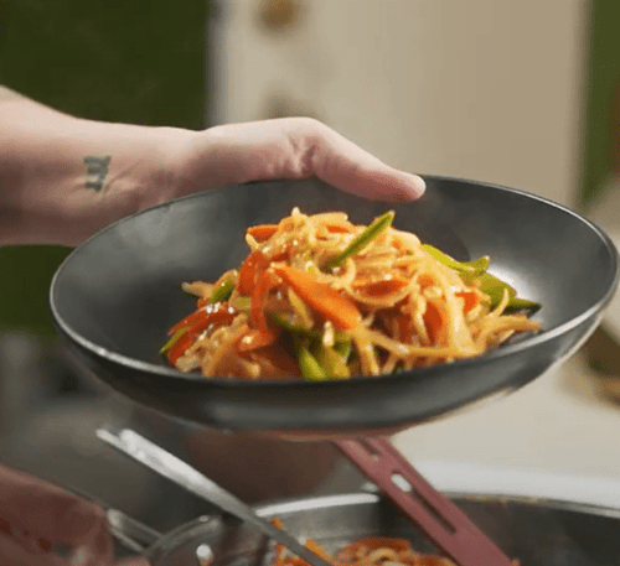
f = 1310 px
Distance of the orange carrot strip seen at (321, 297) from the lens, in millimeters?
The orange carrot strip seen at (321, 297) sits about 538mm away.
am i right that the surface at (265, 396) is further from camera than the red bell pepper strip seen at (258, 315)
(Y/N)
N.
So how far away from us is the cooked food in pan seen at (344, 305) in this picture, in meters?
The depth is 0.542m.
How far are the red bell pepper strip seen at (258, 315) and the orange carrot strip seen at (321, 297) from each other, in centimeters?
Approximately 2.7cm.
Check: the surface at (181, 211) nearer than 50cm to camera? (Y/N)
N.
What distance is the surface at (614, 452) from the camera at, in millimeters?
800mm, roughly.
